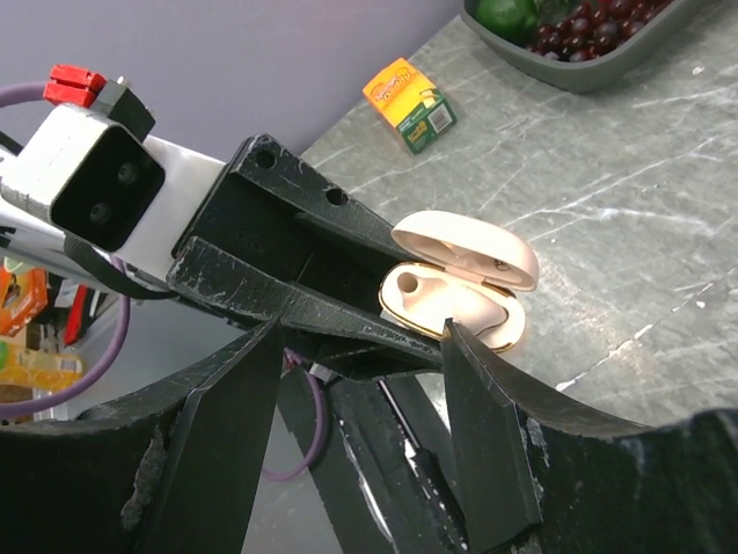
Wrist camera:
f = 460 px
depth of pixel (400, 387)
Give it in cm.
50.2
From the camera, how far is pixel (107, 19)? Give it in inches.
20.6
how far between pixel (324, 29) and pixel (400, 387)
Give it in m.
0.497
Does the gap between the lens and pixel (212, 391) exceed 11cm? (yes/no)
no
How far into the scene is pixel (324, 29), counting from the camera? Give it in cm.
63.5
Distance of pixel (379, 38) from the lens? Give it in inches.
26.7
